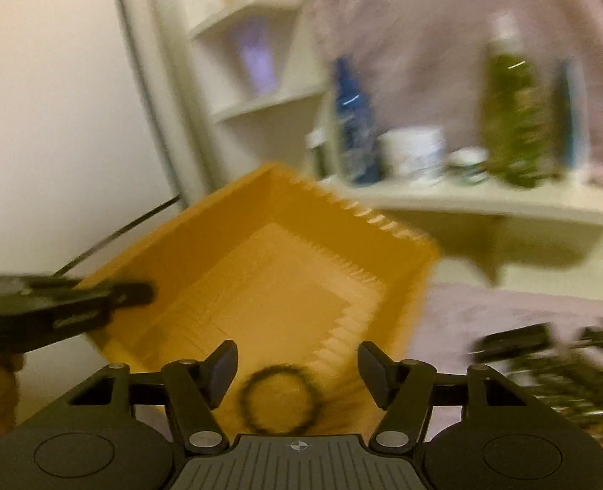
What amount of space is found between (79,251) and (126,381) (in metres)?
0.503

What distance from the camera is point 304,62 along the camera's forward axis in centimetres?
38.6

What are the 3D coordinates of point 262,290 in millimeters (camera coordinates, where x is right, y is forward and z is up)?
(-37, 297, -43)

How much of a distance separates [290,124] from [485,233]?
30.8cm

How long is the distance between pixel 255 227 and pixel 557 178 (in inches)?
13.59

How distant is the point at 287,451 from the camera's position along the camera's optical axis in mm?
51

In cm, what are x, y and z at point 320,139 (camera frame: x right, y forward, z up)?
(2.4, 39.0, 13.4)

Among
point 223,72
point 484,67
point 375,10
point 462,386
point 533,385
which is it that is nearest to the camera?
point 462,386

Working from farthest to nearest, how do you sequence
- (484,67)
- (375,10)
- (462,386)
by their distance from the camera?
1. (375,10)
2. (484,67)
3. (462,386)

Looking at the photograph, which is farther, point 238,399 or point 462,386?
point 238,399

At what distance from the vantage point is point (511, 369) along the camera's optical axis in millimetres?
189

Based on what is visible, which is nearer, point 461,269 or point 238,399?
point 238,399

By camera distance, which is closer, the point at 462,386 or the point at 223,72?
the point at 462,386

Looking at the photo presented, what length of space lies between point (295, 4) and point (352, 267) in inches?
13.81

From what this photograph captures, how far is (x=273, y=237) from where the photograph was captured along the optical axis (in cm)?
35.2

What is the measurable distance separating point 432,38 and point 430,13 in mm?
31

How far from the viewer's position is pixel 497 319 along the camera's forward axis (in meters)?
0.247

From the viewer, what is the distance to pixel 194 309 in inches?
10.57

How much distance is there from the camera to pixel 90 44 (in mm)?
393

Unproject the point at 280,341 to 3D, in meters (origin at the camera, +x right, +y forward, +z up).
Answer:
(-0.018, 0.261, -0.081)

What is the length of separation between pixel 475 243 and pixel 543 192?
0.136 metres

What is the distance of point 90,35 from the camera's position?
15.23 inches

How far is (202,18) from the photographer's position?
338mm
